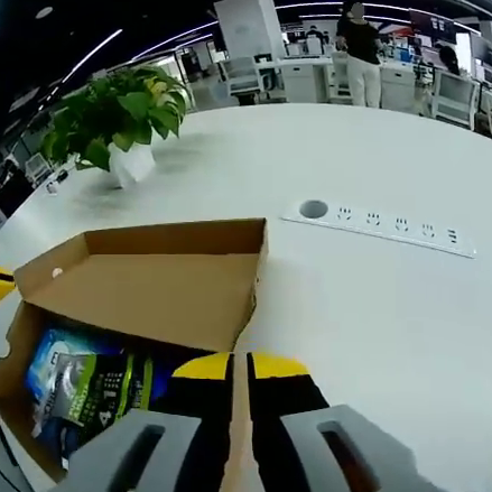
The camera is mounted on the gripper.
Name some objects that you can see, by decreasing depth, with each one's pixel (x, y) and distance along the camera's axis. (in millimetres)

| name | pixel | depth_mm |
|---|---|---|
| white office chair | [242, 79] | 2475 |
| white desk | [316, 74] | 2159 |
| white office chair | [340, 87] | 2046 |
| green potted plant | [111, 124] | 384 |
| white power strip | [425, 233] | 243 |
| black green snack bag | [89, 393] | 150 |

